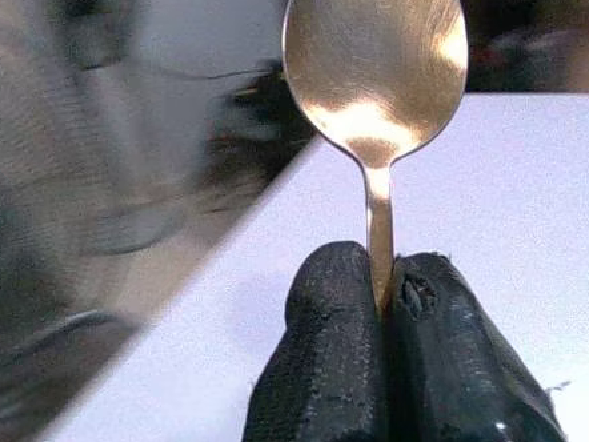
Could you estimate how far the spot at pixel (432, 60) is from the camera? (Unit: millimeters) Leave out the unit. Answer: 115
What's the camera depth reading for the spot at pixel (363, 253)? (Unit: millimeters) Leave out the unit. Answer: 95
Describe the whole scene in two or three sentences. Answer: Two worn black gripper fingers hold a shiny spoon upright by its handle, with its oval end at the top of the view. Behind it is a plain white surface with a slanted edge. The background to the left is dim and blurred, with greyish and dark shapes that are hard to identify.
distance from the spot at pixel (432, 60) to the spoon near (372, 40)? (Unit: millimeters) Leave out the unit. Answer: 14
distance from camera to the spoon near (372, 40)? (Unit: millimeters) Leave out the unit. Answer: 116
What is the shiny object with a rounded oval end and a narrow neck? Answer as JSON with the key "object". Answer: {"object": "spoon"}
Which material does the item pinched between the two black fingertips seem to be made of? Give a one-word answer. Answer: Metal
